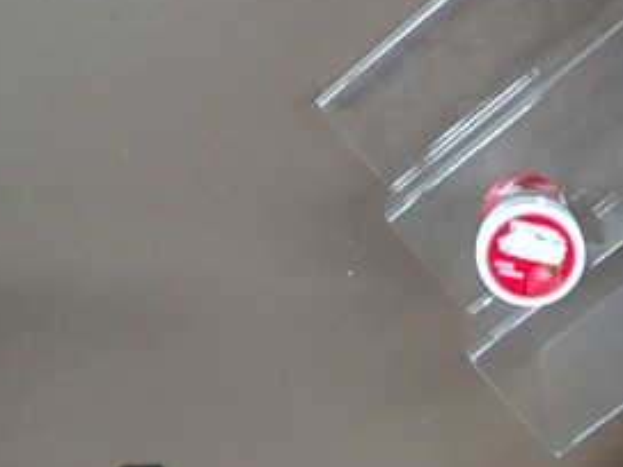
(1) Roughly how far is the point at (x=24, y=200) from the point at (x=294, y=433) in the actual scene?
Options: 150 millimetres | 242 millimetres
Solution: 242 millimetres
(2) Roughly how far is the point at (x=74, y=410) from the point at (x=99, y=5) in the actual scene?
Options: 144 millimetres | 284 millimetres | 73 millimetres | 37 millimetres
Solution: 284 millimetres
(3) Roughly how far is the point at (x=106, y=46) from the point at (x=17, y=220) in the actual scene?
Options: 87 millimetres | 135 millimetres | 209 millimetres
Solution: 135 millimetres
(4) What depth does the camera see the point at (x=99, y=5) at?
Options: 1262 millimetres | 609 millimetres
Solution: 609 millimetres
